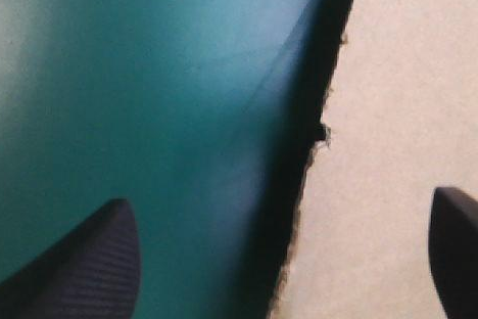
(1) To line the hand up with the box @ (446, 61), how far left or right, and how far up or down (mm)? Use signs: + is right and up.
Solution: [64, 16]
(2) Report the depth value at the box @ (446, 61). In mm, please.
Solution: 195
